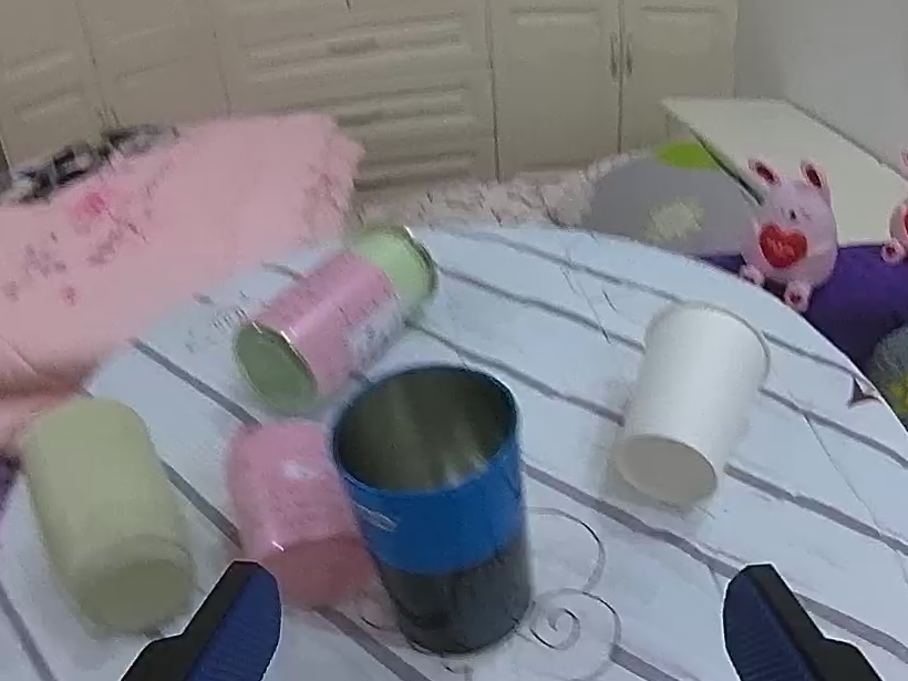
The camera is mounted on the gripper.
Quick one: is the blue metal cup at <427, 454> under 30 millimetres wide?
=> No
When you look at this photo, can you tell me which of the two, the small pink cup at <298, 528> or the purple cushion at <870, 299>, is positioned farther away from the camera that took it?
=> purple cushion
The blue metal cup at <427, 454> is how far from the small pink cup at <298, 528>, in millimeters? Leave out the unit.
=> 69
